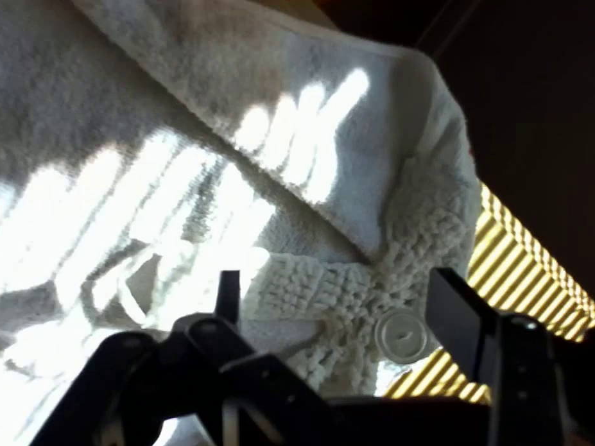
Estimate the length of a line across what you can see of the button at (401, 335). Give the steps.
Actual size ≈ 3.1 cm
Edges: (401, 309), (401, 363)
Size in the image = 363 - 309 = 54 px
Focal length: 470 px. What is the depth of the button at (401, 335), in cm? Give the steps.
Depth = focal length · actual size / size in the image = 470 · 3.1 / 54 = 27.0 cm
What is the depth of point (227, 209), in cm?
24.1
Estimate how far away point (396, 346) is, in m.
0.271
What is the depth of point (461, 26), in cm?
101.9
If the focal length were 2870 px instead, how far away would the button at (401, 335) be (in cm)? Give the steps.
Depth = focal length · actual size / size in the image = 2870 · 3.1 / 54 = 164.8 cm
